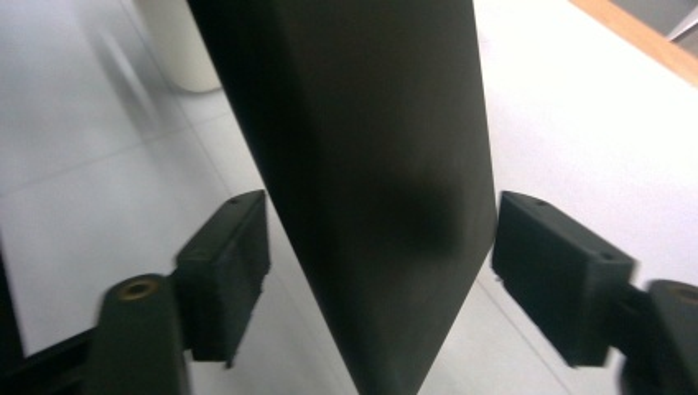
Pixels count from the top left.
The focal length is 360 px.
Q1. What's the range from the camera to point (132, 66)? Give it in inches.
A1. I'd estimate 9.8 inches.

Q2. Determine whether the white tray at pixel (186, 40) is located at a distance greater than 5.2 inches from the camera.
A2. yes

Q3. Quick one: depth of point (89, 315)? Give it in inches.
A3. Around 6.6 inches.

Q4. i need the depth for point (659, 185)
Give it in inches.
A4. It's 9.9 inches away.

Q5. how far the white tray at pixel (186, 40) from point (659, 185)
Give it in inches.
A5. The distance is about 12.9 inches.

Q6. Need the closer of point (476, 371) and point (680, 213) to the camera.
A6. That would be point (476, 371).

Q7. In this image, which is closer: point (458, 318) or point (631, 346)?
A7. It's point (631, 346).

